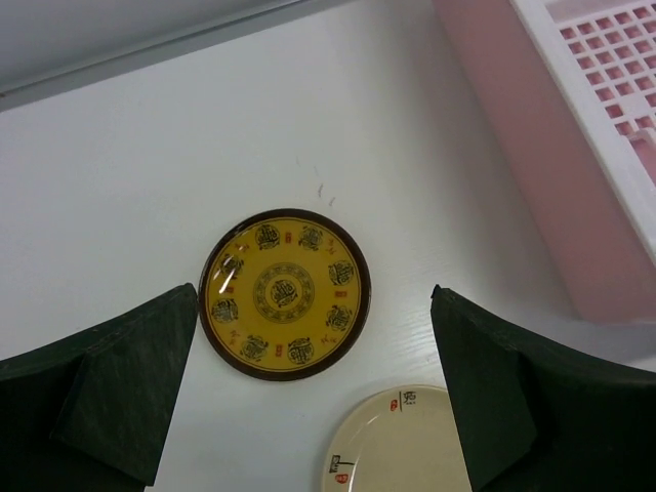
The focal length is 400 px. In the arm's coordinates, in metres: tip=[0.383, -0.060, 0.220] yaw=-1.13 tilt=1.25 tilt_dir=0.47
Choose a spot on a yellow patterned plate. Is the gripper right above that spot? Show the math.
Yellow patterned plate: at (285, 284)
Going straight down, the gripper lands at: (345, 357)
Error right in the image ~ -0.052 m
Error up in the image ~ 0.065 m
Image right, in the arm's axes = (cos(yaw), sin(yaw)) = (cos(-1.13), sin(-1.13)) = (0.427, -0.904)
Image up, in the arm's axes = (-sin(yaw), cos(yaw)) = (0.904, 0.427)
Move = error right * image right + error up * image up = -0.052 * (0.427, -0.904) + 0.065 * (0.904, 0.427) = (0.037, 0.075) m
Target = tip + move = (0.383, -0.060) + (0.037, 0.075) = (0.420, 0.015) m
Distance to move = sqrt(0.037**2 + 0.075**2) = 0.084 m
Lined up (within 0.02 m)? 0.084 >= 0.02, so no
